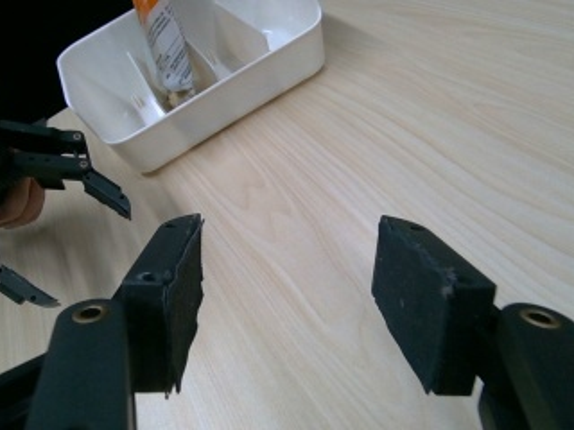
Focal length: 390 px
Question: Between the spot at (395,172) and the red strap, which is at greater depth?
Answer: no red strap visible

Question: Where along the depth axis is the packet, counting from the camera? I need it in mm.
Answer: 330 mm

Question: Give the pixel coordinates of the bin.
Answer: (266,68)

